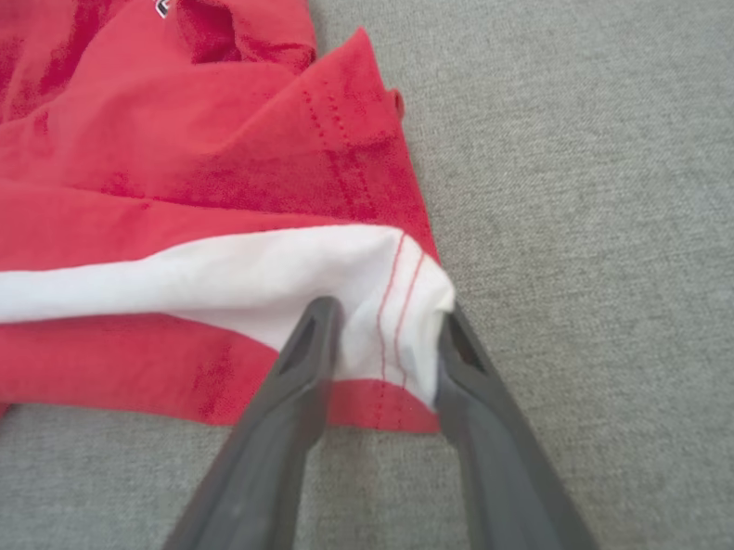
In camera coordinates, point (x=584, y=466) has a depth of 8.7 cm.
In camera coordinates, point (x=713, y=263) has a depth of 10.0 cm.
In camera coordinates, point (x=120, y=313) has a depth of 12.1 cm.
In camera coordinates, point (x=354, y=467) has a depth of 10.0 cm.
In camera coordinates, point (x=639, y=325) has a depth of 9.8 cm.
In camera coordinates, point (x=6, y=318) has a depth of 12.4 cm.
